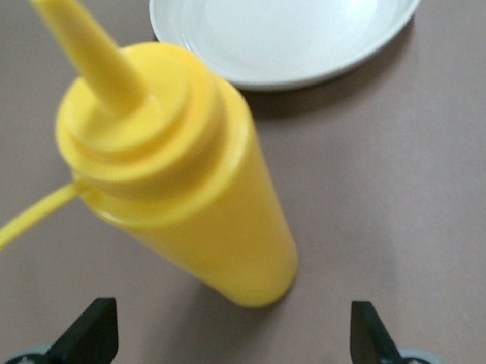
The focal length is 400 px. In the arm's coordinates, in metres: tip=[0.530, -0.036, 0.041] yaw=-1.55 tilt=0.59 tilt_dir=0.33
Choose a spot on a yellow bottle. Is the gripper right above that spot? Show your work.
Yellow bottle: at (190, 205)
Spot straight below the gripper: (260, 318)
Gap right in the picture: about 0.012 m (measured in the arm's xy plane; from this camera angle, the point appears left of the landing spot)
Gap up in the picture: about 0.014 m
Picture right, in the arm's axes = (cos(yaw), sin(yaw)) = (cos(-1.55), sin(-1.55)) = (0.021, -1.000)
Picture up, in the arm's axes = (-sin(yaw), cos(yaw)) = (1.000, 0.021)
Move = gap right * picture right + gap up * picture up = 0.012 * (0.021, -1.000) + 0.014 * (1.000, 0.021) = (0.014, -0.012) m
Target = tip + move = (0.530, -0.036) + (0.014, -0.012) = (0.544, -0.048) m
Distance to move = sqrt(0.014^2 + (-0.012)^2) = 0.018 m
Lined up (within 0.02 m)? 0.018 < 0.02, so yes
